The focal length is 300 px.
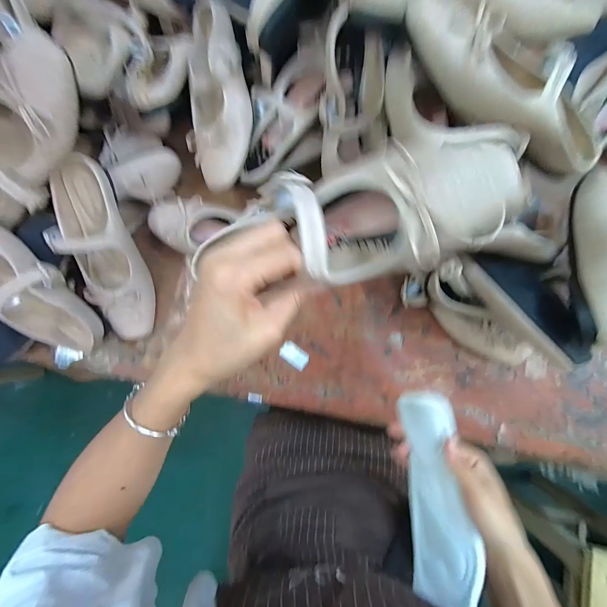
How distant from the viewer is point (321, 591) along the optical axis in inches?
9.41

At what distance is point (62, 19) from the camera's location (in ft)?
1.18

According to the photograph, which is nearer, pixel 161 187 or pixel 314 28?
pixel 314 28

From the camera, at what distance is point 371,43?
0.34 meters

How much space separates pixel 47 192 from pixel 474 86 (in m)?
0.48

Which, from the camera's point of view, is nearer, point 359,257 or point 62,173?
point 359,257

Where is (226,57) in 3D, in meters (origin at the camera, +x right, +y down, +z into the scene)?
(-0.094, -0.304, 0.365)

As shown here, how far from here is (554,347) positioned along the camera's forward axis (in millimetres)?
296

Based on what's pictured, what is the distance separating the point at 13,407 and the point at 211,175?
1.57m

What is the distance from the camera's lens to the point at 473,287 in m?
0.35

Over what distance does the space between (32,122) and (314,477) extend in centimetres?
54.8

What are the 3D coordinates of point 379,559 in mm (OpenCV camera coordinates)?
(88, 289, 346)

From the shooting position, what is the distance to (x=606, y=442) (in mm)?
382

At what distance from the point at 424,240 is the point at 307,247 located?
7.6 cm

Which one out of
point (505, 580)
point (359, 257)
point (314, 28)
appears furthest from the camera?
point (314, 28)

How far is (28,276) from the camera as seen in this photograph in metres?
0.38

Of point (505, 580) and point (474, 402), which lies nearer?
point (505, 580)

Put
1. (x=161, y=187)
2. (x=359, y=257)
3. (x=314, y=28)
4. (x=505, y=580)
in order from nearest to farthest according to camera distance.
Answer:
(x=359, y=257)
(x=505, y=580)
(x=314, y=28)
(x=161, y=187)

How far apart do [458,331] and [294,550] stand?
1.094 ft

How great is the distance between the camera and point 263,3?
0.32 meters

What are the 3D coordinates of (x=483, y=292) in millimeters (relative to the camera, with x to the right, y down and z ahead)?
(208, -13, 339)

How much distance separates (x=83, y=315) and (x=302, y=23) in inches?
18.54

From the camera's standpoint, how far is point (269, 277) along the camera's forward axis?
0.19 metres
